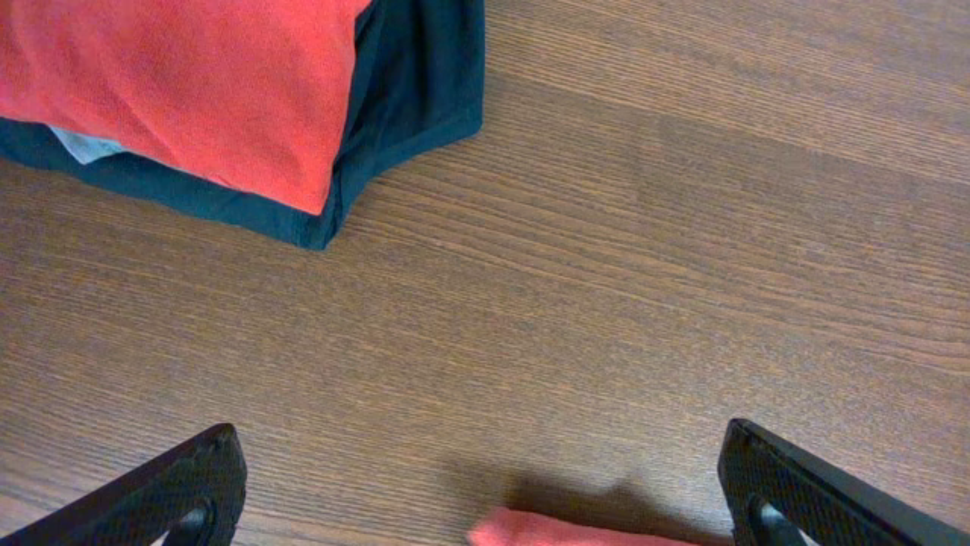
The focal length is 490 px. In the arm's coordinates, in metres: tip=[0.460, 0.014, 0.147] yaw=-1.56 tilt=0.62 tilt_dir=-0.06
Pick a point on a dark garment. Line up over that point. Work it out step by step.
Dark garment: pixel (419, 69)
Going straight down, the gripper lands at: (468, 388)
Error right in the picture ≈ -0.028 m
Error up in the picture ≈ 0.161 m
Picture right, in the arm's axes = (cos(yaw), sin(yaw)) = (cos(-1.56), sin(-1.56)) = (0.011, -1.000)
Picture up, in the arm's axes = (-sin(yaw), cos(yaw)) = (1.000, 0.011)
Move = error right · picture right + error up · picture up = -0.028 · (0.011, -1.000) + 0.161 · (1.000, 0.011) = (0.161, 0.030) m
Target = tip + move = (0.460, 0.014) + (0.161, 0.030) = (0.621, 0.044) m
Length of the move = √(0.161² + 0.030²) = 0.164 m
Lined up before the move (within 0.02 m)? 0.164 ≥ 0.02, so no
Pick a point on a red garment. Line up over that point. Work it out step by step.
Red garment: pixel (203, 81)
Going straight down, the gripper lands at: (468, 388)
Error right in the picture ≈ -0.091 m
Error up in the picture ≈ 0.105 m
Picture right, in the arm's axes = (cos(yaw), sin(yaw)) = (cos(-1.56), sin(-1.56)) = (0.011, -1.000)
Picture up, in the arm's axes = (-sin(yaw), cos(yaw)) = (1.000, 0.011)
Move = error right · picture right + error up · picture up = -0.091 · (0.011, -1.000) + 0.105 · (1.000, 0.011) = (0.104, 0.092) m
Target = tip + move = (0.460, 0.014) + (0.104, 0.092) = (0.564, 0.106) m
Length of the move = √(0.104² + 0.092²) = 0.139 m
Lined up before the move (within 0.02 m)? 0.139 ≥ 0.02, so no
